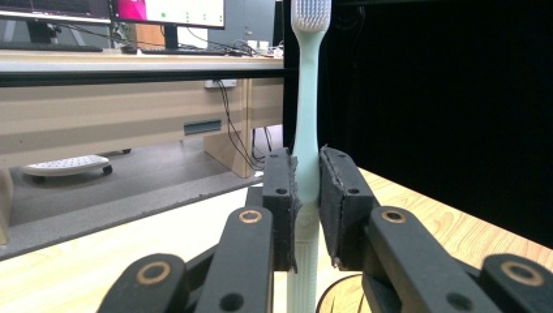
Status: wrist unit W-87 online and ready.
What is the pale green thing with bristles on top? It is a toothbrush.
Quick check: how far is the surface at (346, 238) from the surface at (454, 69)? Roughly is fine. Tell me briefly. Estimated: 47 in.
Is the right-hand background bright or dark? Very dark, almost black
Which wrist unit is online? Wrist unit W-87 is online.
closer one? the surface at (288, 170) / the surface at (454, 69)
Answer in a sentence. It's the surface at (288, 170).
Measure how far the surface at (384, 132) and the pale toothbrush at (307, 118) are from each other. Roughly is fine. Answer in a sentence. They're about 53 in apart.
Which one is more distant from the lens: the surface at (384, 132) or the surface at (305, 107)? Answer in a sentence. The surface at (384, 132) is further away.
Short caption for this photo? Robot gripper holding a toothbrush upright
